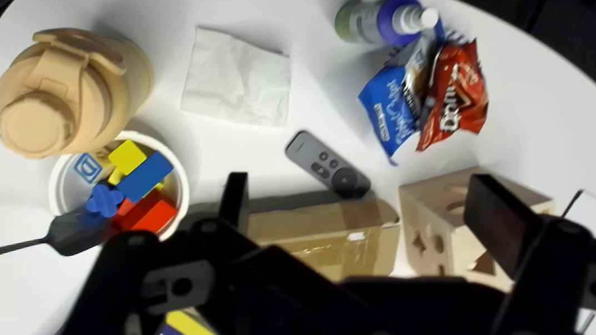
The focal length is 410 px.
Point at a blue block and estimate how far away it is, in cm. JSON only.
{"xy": [145, 177], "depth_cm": 46.3}
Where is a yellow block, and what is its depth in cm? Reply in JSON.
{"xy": [127, 157], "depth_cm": 45.7}
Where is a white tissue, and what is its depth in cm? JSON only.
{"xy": [237, 78], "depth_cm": 51.3}
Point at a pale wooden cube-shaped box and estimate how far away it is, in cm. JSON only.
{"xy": [422, 221], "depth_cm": 56.7}
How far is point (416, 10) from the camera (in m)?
0.384
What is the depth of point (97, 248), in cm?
54.7
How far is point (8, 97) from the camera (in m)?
0.267
